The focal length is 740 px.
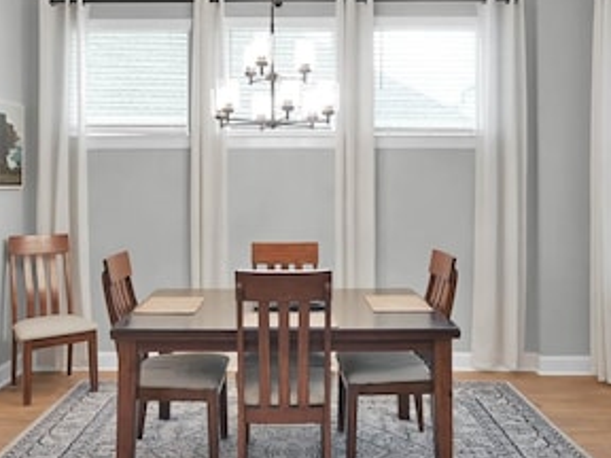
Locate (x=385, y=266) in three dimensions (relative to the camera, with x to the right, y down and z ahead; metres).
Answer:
(0.56, 0.26, 5.29)

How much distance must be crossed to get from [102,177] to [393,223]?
82.3 inches

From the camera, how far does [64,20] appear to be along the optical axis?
5.05 metres

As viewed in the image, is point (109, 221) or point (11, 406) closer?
point (11, 406)

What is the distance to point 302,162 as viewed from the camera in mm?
5239

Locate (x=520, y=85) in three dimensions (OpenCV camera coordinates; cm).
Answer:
(148, -99, 509)

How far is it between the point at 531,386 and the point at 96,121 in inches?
136

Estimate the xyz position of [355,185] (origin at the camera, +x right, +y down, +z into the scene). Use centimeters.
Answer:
(34, -31, 512)

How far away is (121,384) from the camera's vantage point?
304 cm

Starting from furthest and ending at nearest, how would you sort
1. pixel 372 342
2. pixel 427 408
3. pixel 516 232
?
pixel 516 232
pixel 427 408
pixel 372 342

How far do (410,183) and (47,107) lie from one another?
2600 millimetres

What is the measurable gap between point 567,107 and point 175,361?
10.5 ft

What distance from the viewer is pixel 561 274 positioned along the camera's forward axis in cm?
510

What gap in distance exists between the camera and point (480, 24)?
5.15 metres

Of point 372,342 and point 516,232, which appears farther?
point 516,232

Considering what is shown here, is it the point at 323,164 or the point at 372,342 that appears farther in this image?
the point at 323,164

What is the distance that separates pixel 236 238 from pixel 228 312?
1909 millimetres

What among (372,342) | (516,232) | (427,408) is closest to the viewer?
(372,342)

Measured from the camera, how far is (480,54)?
5.17 metres

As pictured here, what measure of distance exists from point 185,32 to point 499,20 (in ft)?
7.29

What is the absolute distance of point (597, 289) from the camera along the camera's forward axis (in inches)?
193

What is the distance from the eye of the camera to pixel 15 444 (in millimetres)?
3733

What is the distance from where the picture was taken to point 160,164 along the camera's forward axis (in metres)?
5.22
